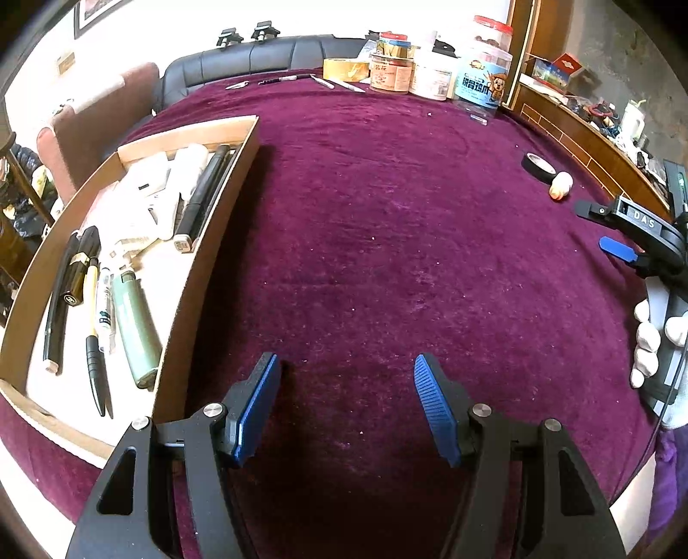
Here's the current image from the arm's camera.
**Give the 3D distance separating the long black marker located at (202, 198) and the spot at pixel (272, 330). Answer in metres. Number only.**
0.121

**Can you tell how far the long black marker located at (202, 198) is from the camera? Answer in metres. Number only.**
0.170

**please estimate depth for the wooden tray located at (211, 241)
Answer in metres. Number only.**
0.136

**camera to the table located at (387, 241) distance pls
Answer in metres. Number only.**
0.170

